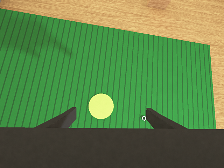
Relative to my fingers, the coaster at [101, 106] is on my left.
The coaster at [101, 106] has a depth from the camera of 44 centimeters.
